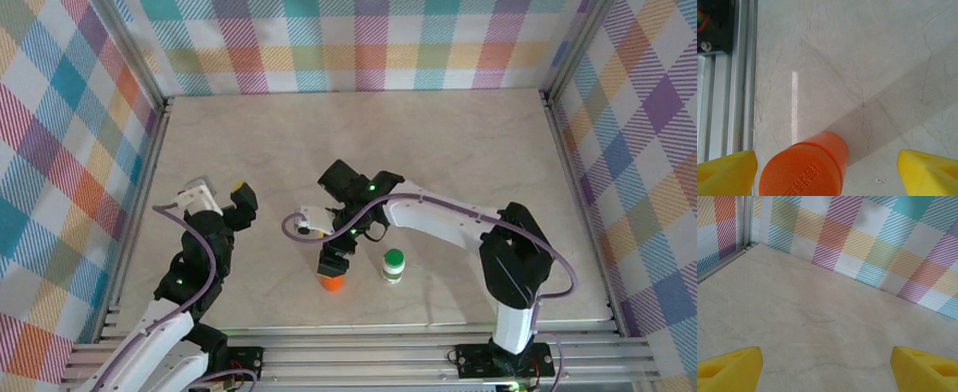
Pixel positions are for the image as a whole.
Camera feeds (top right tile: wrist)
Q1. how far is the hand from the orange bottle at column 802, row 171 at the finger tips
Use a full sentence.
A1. Measured from the fingertips, the orange bottle at column 802, row 171 is 17 mm away.

